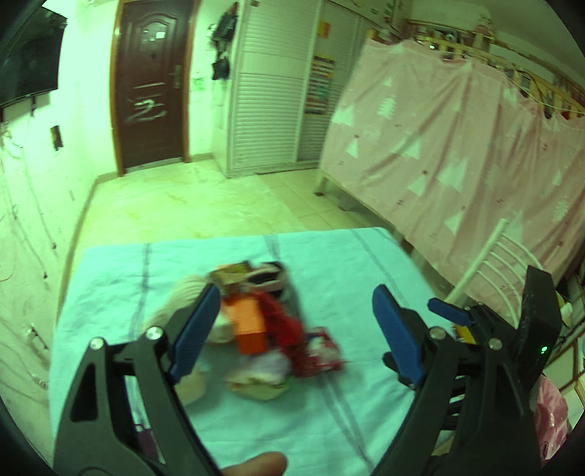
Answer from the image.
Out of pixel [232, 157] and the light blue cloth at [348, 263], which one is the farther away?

Pixel [232, 157].

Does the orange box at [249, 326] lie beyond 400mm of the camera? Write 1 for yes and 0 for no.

0

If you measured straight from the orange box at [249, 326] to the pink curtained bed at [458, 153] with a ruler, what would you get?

1457mm.

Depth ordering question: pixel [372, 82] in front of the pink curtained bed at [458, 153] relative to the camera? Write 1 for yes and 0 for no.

0

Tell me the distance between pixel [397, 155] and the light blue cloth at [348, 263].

1307mm.

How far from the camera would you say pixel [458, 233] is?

1080mm.

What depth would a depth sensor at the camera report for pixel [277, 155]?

2280mm.

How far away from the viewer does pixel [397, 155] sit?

1363mm.

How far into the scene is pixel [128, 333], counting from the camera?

192mm.

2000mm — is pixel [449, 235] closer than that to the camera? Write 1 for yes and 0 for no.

1

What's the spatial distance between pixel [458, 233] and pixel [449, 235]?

62mm.

